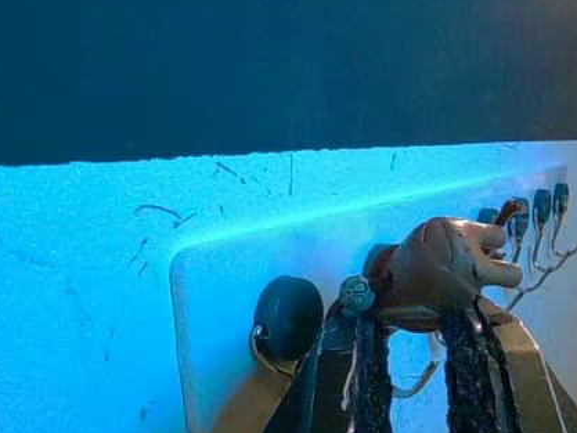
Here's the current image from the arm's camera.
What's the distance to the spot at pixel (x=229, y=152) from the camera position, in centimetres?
10.6cm.
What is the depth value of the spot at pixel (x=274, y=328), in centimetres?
11.1cm.
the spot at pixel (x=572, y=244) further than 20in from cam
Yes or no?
No.
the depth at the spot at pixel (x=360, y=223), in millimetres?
139mm.
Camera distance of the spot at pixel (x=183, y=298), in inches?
3.8in.
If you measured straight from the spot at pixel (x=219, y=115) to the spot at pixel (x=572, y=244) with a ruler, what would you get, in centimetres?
29.9cm.
